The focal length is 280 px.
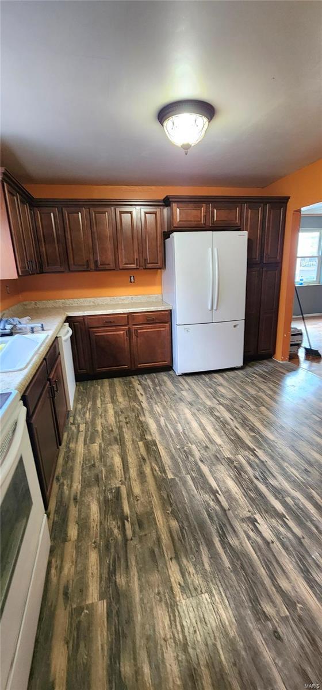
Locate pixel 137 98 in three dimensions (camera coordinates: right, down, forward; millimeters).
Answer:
(-153, -1583, 1803)

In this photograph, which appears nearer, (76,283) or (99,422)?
(99,422)

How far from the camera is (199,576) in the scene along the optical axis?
4.33ft

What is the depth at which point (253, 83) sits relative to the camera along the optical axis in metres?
1.71

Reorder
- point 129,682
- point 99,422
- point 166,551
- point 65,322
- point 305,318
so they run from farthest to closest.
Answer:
point 305,318, point 65,322, point 99,422, point 166,551, point 129,682

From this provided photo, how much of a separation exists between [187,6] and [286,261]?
3029 mm

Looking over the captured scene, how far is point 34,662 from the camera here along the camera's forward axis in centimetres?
104

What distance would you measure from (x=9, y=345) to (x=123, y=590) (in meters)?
1.63

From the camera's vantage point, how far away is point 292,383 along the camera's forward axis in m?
3.32

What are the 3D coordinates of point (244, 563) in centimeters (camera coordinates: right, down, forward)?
(40, 106, 137)

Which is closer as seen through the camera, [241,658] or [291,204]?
[241,658]

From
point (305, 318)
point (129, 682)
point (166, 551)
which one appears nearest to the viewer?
point (129, 682)

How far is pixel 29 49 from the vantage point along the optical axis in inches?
53.5

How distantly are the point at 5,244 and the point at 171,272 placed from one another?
1.80 m

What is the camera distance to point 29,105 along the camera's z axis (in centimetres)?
183

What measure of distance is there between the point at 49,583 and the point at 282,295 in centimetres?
385

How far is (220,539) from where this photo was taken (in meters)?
1.49

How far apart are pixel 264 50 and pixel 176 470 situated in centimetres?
251

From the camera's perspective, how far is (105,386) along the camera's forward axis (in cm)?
346

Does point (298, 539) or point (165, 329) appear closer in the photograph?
point (298, 539)

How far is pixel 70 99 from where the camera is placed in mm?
1782

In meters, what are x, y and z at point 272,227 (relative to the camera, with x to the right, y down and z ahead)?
(1.45, -1.53, 3.67)

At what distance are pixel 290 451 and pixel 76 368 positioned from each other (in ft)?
8.27
